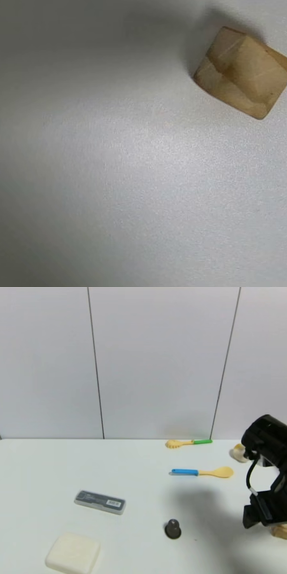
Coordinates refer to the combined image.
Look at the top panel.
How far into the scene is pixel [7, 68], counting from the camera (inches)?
approximately 6.7 inches
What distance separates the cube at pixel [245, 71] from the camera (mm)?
approximately 164 millimetres
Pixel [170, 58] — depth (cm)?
approximately 18.4 centimetres
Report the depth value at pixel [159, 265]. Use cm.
approximately 22.3 centimetres
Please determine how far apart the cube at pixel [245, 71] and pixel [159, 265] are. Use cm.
approximately 11.4 centimetres
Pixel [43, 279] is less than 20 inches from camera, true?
yes
